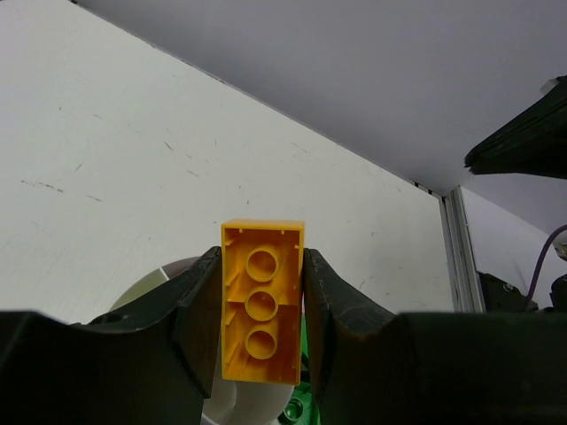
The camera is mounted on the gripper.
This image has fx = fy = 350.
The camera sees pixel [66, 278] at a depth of 27 centimetres.
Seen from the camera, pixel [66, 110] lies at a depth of 36 centimetres.
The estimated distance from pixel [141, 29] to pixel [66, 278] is 42 centimetres.
